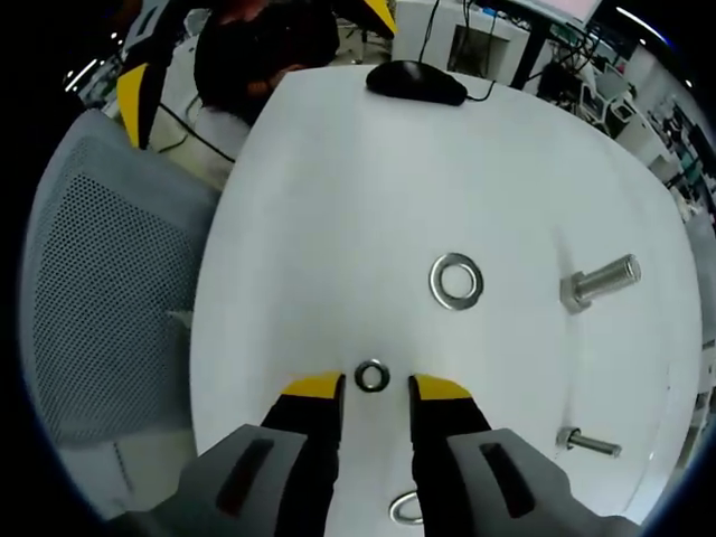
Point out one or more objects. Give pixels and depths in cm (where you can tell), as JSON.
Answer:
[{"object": "large washer", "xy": [458, 281], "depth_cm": 13.6}, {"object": "small washer", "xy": [371, 377], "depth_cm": 12.1}, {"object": "large upright bolt", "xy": [601, 283]}, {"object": "small upright bolt", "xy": [587, 444]}, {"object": "black mouse", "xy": [416, 82], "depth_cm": 17.9}, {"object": "white table", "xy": [337, 201], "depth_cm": 15.5}]

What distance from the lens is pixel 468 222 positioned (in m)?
0.149

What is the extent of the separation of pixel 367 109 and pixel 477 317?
8.08 inches

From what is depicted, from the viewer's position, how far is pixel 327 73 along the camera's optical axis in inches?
8.81

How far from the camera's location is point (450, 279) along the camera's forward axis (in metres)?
0.137

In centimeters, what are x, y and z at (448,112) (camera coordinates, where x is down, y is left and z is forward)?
(-16.2, -8.3, 19.0)

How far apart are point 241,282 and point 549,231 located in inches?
9.15

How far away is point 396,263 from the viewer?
0.141m

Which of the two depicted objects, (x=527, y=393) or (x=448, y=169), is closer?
(x=527, y=393)

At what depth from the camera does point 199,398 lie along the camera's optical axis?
11.5 centimetres

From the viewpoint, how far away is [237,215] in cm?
15.6

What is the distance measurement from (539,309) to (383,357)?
11.1cm

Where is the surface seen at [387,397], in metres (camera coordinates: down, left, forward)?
(0.068, -0.012, 0.117)

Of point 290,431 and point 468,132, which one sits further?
point 468,132

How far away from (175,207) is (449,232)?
0.205 meters

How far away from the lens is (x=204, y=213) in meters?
0.159

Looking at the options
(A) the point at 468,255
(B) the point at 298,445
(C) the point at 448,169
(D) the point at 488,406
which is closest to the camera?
(B) the point at 298,445

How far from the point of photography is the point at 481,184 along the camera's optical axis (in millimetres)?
160
